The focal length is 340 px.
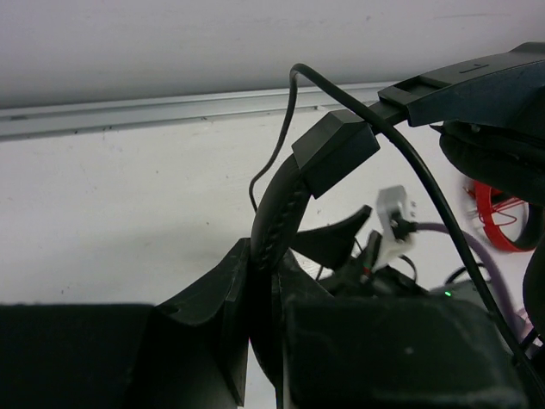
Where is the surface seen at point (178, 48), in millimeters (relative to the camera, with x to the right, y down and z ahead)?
(-135, -222, 476)

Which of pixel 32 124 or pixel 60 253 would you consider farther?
pixel 32 124

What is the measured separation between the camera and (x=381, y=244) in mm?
323

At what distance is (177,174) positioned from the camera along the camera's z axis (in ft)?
1.678

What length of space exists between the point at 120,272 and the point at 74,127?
228 millimetres

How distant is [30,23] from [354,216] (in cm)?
43.0

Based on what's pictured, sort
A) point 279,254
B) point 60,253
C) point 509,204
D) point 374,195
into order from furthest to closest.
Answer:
point 509,204 → point 374,195 → point 60,253 → point 279,254

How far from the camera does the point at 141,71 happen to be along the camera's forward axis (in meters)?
0.502

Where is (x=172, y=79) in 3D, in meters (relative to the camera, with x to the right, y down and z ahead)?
(-0.161, -0.201, 0.537)

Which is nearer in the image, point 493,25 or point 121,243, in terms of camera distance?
point 121,243

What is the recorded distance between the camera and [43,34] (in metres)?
0.399

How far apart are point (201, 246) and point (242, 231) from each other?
67 mm

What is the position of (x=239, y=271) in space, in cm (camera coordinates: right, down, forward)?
(-1.1, 2.1, 10.5)

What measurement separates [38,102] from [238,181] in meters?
0.321

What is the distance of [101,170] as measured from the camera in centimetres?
48.1

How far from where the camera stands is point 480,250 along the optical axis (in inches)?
25.12

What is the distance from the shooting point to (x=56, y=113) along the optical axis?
0.501 m

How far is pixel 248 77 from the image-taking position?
58.4 cm

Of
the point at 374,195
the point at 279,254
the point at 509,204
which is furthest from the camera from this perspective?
the point at 509,204

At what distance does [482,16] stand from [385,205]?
1.696 feet

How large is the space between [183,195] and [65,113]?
0.715 ft

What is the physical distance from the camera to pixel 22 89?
471mm

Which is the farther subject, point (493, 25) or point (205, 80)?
point (493, 25)
